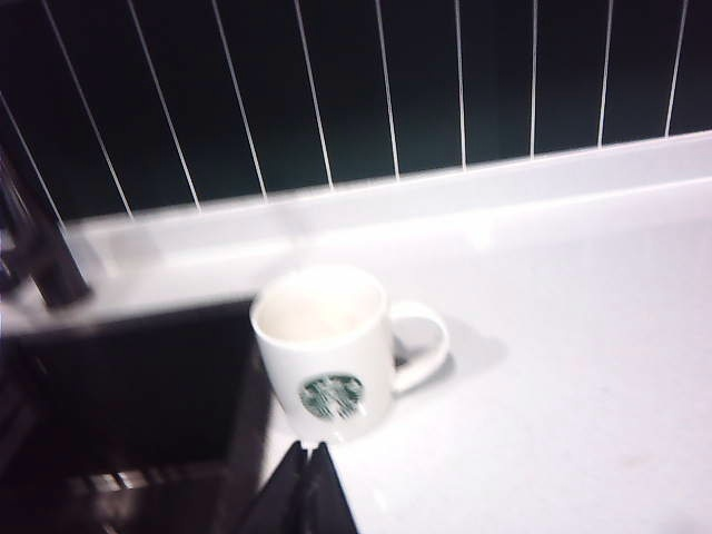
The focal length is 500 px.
What's the camera's distance to the spot at [27, 446]? (in meters) Reply in plain English.
Answer:
The camera is separated from the spot at [27, 446] by 0.402 m.
What's the depth of the spot at [636, 138] in this frame? (in meters) Reply in plain English.
Answer:
The camera sees the spot at [636, 138] at a depth of 0.576 m.
Work out how much farther the spot at [62, 272] lies from the camera than the spot at [324, 299] does. (in meters) Reply in plain English.
Answer:
In this image, the spot at [62, 272] is behind the spot at [324, 299] by roughly 0.167 m.
